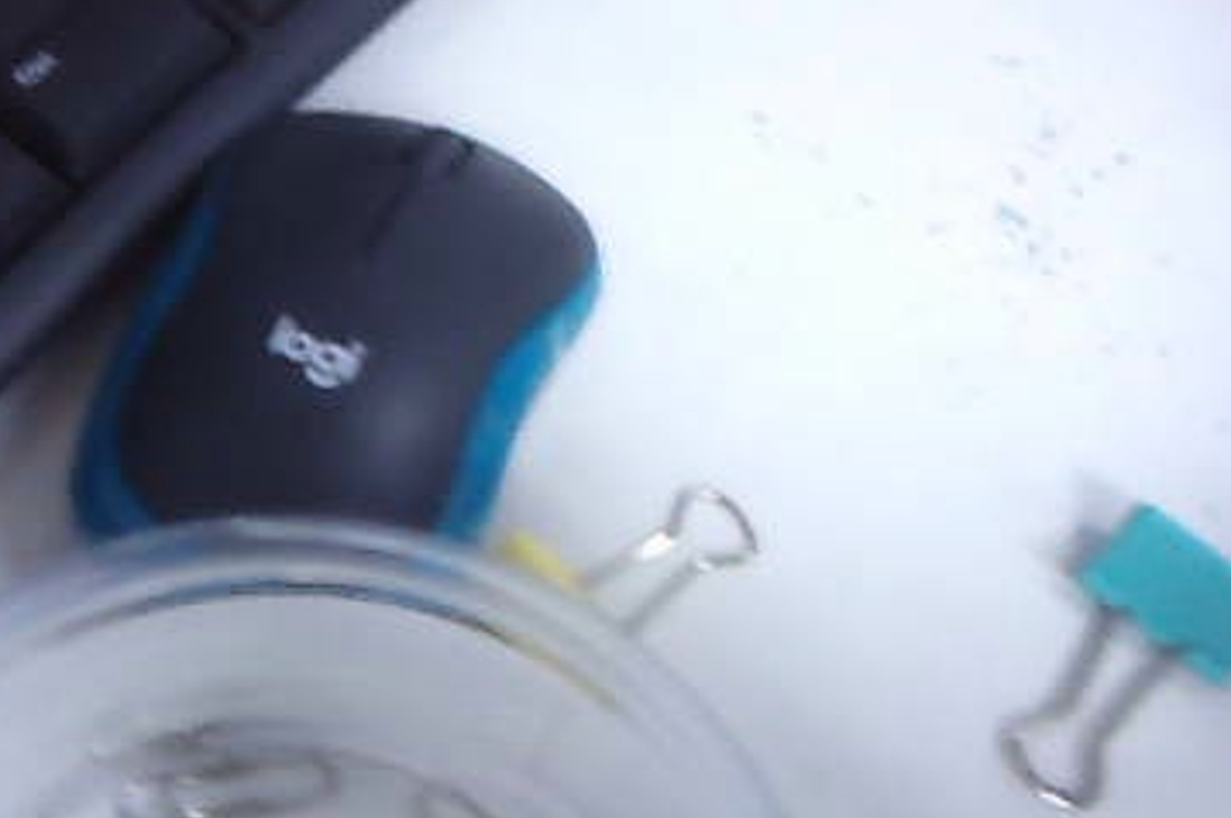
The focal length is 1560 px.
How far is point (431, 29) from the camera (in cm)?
27.6
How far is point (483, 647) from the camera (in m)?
0.165
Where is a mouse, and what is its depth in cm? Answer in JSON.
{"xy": [355, 317], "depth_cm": 19.8}
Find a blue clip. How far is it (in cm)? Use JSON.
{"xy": [1157, 575], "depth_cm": 23.8}
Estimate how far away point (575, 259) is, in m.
0.227
